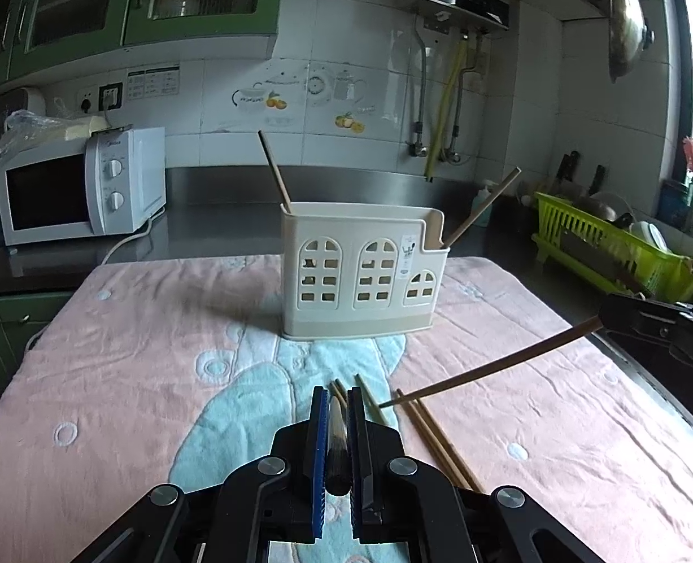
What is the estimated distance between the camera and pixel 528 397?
1.083ft

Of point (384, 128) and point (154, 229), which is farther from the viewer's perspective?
point (384, 128)

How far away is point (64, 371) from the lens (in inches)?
10.84

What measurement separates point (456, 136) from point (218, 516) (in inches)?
51.09

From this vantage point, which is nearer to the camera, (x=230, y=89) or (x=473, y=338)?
(x=473, y=338)

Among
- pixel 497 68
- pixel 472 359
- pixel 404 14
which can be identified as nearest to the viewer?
pixel 472 359

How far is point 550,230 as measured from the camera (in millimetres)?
809

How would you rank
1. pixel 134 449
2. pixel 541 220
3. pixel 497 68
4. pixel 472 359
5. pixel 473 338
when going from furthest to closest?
pixel 497 68
pixel 541 220
pixel 473 338
pixel 472 359
pixel 134 449

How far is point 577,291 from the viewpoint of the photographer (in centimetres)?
68.9

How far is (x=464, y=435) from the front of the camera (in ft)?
0.918

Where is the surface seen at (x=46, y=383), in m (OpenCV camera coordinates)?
(-0.316, 0.099, 0.251)

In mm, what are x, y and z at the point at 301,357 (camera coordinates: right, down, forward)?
(-48, 81, 363)

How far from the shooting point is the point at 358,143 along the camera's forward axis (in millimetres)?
1110

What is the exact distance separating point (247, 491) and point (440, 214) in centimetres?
40.8

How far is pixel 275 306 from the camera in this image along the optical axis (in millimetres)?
455

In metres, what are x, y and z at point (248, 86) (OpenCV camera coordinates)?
(-0.299, -0.619, 0.940)

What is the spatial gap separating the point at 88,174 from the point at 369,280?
0.678 m

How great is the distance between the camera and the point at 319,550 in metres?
0.175

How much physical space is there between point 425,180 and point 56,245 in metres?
1.175

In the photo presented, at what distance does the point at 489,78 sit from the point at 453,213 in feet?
1.834

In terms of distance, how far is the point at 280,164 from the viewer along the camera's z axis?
107.7 cm

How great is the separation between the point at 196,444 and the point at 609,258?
0.816 meters

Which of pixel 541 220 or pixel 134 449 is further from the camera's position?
pixel 541 220
